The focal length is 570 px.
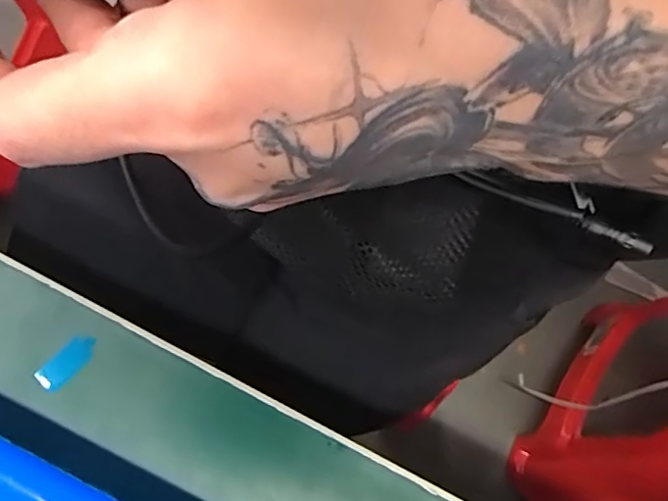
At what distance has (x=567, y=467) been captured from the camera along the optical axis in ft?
2.34

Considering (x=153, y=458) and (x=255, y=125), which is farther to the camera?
(x=153, y=458)

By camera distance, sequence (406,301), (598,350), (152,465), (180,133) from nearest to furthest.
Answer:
(180,133) < (152,465) < (406,301) < (598,350)

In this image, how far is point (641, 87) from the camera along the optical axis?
12.5 centimetres

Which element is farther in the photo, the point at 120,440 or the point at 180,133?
the point at 120,440

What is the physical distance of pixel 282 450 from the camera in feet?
0.48

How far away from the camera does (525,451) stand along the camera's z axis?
0.82 metres

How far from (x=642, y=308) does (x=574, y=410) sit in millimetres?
171

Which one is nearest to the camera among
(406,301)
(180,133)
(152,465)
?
(180,133)

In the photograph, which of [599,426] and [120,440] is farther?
[599,426]

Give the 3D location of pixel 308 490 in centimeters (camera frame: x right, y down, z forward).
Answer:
(-0.7, 6.2, 14.2)

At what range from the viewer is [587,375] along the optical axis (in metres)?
0.75

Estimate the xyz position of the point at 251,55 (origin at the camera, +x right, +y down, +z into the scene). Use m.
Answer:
(-0.015, -0.034, 0.104)

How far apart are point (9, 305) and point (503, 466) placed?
812 millimetres

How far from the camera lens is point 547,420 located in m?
0.77

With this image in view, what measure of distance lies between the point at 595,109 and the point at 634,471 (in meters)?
0.59

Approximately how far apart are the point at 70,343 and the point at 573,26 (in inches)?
5.56

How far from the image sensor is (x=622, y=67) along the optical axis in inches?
4.82

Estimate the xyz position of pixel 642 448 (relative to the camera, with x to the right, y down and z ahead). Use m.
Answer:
(0.321, 0.209, 0.599)

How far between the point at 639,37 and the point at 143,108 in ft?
0.31

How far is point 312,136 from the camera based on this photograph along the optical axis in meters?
0.12

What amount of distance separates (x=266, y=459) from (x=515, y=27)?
0.371 ft

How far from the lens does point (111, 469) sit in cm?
14.1
